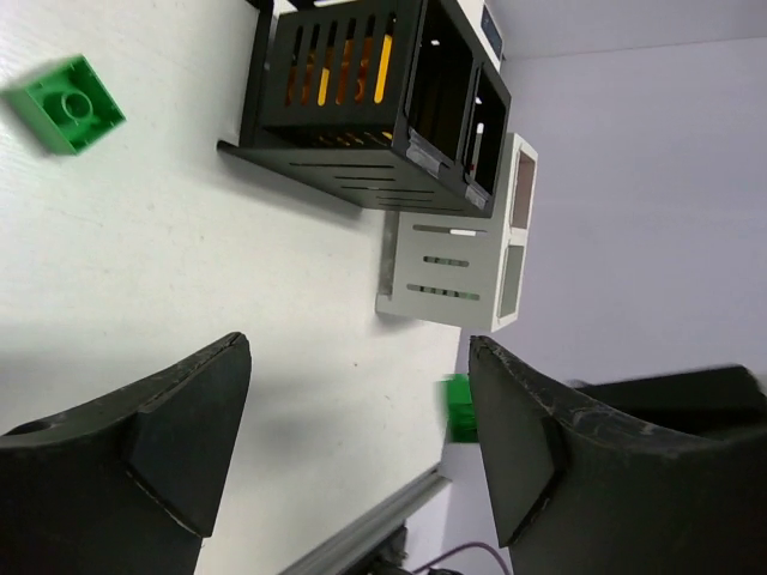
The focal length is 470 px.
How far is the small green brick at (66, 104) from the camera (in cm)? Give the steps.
Actual span ~ 3.7 cm
Edge pixels: (31, 129), (100, 82)
Span in the image = sqrt((100 - 31)**2 + (129 - 82)**2) = 83 px
Distance = focal length * actual span / span in the image = 470 * 3.7 / 83 = 21.0 cm
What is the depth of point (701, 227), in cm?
67.5
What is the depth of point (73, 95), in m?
0.21
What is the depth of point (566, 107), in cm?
76.7
